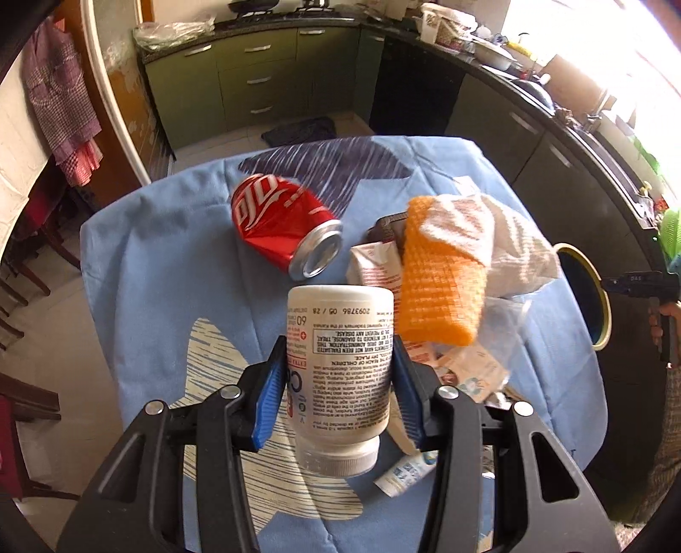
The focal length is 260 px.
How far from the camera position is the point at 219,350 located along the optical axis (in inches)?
8.42

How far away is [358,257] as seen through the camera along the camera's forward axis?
0.208 m

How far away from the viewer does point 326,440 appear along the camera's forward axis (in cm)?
8.8

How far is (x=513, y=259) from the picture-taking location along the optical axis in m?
0.191

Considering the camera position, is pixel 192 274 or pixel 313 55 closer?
pixel 192 274

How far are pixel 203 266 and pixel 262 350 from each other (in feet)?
0.367

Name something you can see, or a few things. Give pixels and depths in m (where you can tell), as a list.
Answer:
- milk carton (376, 268): 0.208 m
- white cloth (511, 239): 0.196 m
- small tube (404, 471): 0.155 m
- orange net sponge (442, 280)
- white pill bottle (341, 361): 0.092 m
- blue tablecloth (161, 263): 0.247 m

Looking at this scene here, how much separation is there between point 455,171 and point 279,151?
0.853ft

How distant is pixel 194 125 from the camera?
1.246m

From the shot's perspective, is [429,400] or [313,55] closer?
[429,400]

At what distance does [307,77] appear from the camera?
127.5 cm

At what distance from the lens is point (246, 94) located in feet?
4.021

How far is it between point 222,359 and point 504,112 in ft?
3.364

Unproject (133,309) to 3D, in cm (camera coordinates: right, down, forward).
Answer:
(-22.2, 3.4, 21.9)

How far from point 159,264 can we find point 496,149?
103.4cm

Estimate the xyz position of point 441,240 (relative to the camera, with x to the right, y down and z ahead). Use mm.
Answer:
(78, -29, 187)

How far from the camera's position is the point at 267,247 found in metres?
0.229

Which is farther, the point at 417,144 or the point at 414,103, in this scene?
the point at 414,103
